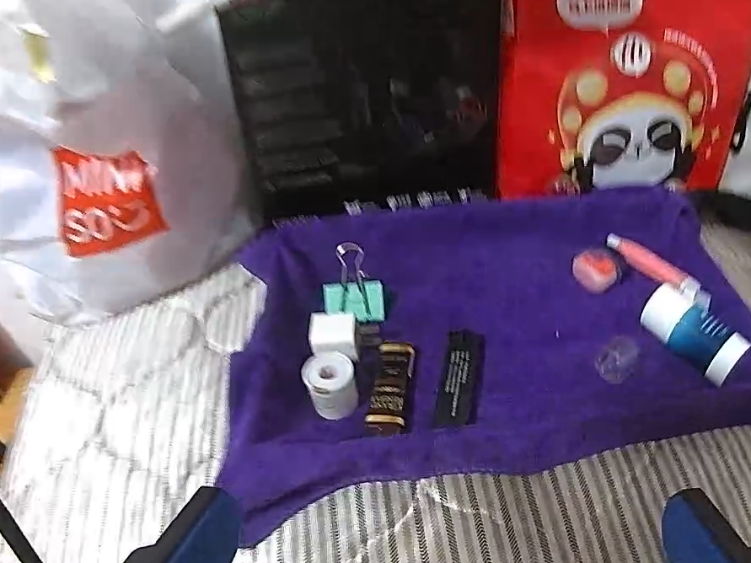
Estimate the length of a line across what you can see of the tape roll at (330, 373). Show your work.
Real size ~ 4.0 cm
Edges: (325, 353), (334, 419)
Size in the image = sqrt((334 - 325)**2 + (419 - 353)**2) = 67 px
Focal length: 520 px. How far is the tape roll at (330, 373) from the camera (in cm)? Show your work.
Distance = focal length * real size / size in the image = 520 * 4.0 / 67 = 31.0 cm
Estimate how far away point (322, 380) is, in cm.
29.4
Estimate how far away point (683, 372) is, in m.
0.33
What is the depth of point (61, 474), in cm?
28.3
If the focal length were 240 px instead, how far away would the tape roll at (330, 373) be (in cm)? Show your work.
Distance = focal length * real size / size in the image = 240 * 4.0 / 67 = 14.3 cm
